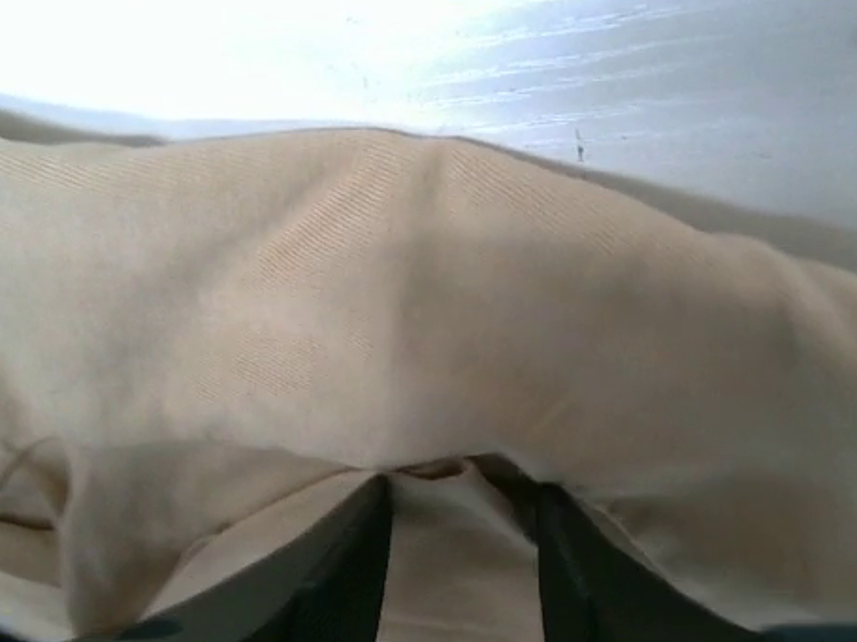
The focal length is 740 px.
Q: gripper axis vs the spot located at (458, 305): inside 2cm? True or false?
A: false
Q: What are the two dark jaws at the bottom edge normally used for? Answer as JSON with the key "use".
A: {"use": "gripping objects"}
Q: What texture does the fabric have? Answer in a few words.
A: Fine diagonal ribbed lines
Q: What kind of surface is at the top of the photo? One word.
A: Table
